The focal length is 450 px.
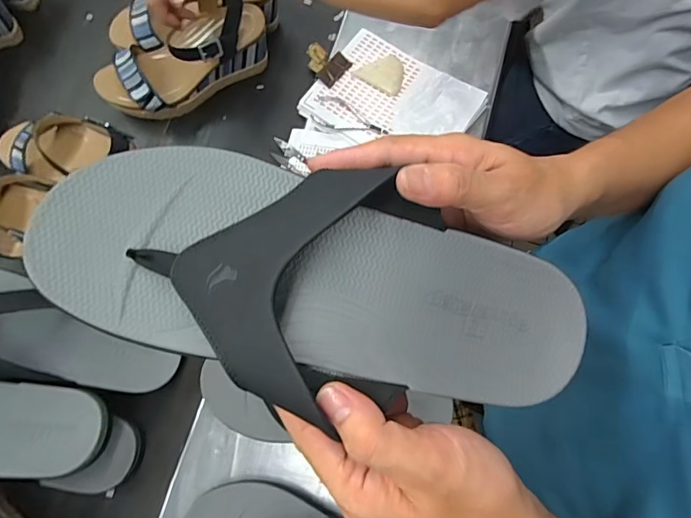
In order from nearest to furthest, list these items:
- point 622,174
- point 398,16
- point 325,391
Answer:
point 325,391
point 622,174
point 398,16

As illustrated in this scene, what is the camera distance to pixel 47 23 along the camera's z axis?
2.337 feet

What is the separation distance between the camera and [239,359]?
199 mm

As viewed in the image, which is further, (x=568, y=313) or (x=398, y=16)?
(x=398, y=16)

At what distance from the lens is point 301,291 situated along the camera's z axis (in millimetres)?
232

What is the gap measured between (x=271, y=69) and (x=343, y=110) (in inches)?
5.76

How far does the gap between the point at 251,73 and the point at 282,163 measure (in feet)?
0.496

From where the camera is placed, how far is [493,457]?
20.0cm

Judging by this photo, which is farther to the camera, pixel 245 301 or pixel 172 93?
pixel 172 93

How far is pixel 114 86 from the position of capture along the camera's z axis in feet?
2.047

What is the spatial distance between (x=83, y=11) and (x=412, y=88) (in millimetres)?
530

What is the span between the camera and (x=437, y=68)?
616 millimetres

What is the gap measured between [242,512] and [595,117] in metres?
0.711

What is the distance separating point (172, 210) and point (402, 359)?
13.9cm

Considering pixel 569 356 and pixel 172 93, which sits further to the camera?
pixel 172 93

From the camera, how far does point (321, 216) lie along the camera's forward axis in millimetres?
204

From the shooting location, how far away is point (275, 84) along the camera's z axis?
0.675 meters

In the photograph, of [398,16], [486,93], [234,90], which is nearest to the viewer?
[398,16]

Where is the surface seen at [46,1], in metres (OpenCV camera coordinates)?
(-0.460, -0.400, 0.728)

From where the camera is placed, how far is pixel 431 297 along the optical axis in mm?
231

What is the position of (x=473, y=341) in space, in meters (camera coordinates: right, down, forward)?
(0.067, 0.043, 0.233)

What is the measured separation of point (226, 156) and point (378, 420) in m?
0.152

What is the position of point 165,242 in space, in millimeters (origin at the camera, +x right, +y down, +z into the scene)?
(-90, -9, 237)
